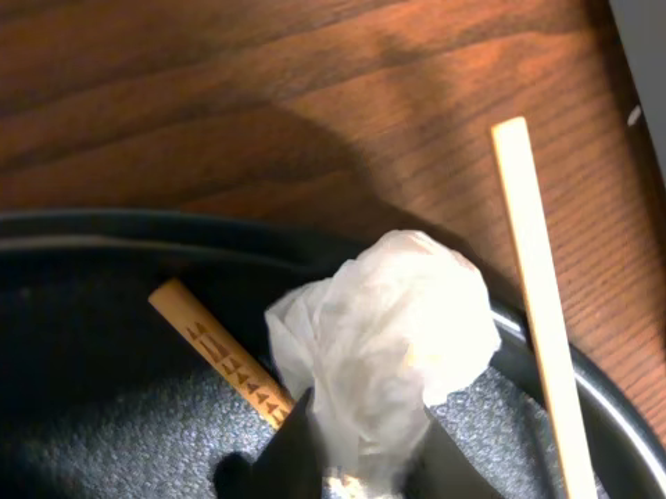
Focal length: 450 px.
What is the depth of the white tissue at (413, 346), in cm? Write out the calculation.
Actual size ~ 3.9 cm
Edges: (313, 407), (487, 302)
Apparent size = sqrt((487 - 313)**2 + (407 - 302)**2) = 203 px
Distance = focal length * actual size / apparent size = 450 * 3.9 / 203 = 8.6 cm
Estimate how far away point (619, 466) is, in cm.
13.7
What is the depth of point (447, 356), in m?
0.082
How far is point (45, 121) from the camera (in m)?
0.096
